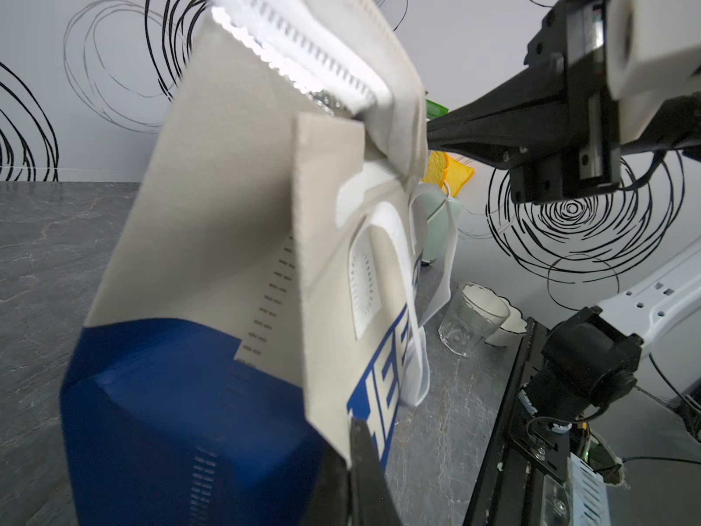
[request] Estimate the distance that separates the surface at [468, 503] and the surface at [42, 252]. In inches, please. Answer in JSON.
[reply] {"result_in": 21.3}
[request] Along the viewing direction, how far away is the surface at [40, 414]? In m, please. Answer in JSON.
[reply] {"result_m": 0.222}
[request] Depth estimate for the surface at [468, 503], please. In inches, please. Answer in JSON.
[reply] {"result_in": 11.3}
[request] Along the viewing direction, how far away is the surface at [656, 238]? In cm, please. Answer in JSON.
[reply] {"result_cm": 55.7}
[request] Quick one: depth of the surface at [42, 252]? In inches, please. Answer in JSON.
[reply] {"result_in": 13.7}
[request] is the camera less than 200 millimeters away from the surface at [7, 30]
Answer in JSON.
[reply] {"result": false}
